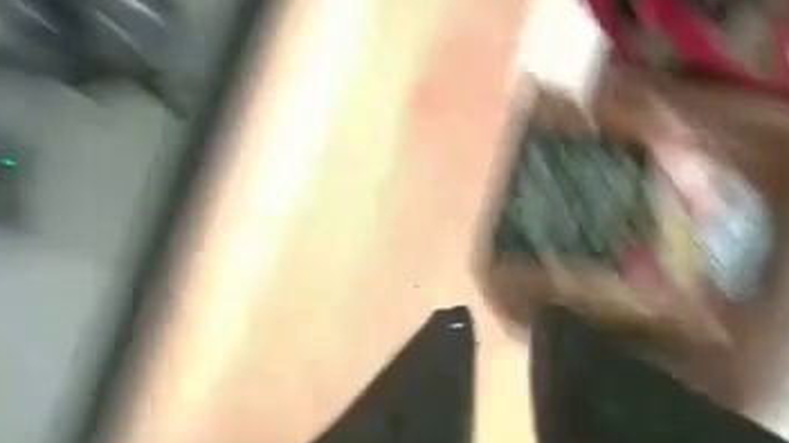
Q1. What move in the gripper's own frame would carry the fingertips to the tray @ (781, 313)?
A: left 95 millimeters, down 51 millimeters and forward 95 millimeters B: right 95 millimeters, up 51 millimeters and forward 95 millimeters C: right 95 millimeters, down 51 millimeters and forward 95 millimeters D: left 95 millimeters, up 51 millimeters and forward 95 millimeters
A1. C

